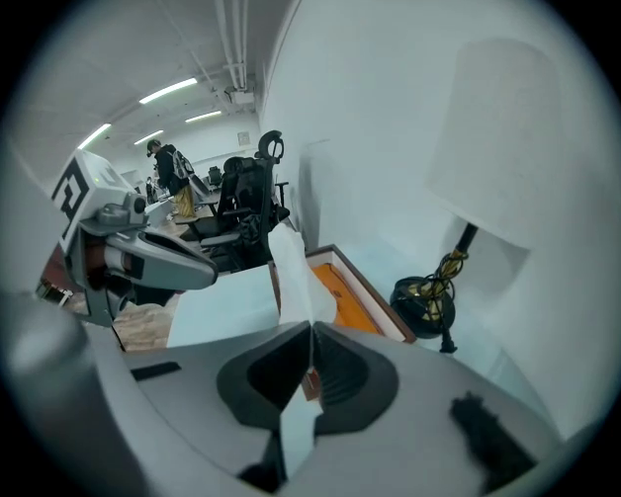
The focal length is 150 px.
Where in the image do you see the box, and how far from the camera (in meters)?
(343,295), 0.213 meters

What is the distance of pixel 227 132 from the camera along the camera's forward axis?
3.574 m

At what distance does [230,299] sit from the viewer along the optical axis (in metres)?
0.298

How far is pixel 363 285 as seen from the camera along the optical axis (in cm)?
20.2

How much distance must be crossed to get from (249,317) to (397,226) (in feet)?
1.397

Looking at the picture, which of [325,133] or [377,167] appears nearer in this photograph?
[377,167]

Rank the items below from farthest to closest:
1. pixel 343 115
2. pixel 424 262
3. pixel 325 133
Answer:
pixel 325 133 → pixel 343 115 → pixel 424 262

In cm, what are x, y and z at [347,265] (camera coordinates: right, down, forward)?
(6.0, 2.7, 23.5)

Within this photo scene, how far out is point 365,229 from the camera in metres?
0.534

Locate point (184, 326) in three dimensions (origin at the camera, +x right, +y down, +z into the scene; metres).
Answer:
(-0.265, 0.165, 0.240)

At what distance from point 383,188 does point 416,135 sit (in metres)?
0.172

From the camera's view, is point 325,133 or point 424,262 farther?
point 325,133

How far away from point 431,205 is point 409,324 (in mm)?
249

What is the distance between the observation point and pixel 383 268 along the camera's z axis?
1.158ft

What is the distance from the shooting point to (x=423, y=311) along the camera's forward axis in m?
0.197

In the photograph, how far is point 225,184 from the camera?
115.8cm

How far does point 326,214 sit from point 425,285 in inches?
27.74

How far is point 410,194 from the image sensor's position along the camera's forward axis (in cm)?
30.9

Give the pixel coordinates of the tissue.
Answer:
[291,280]
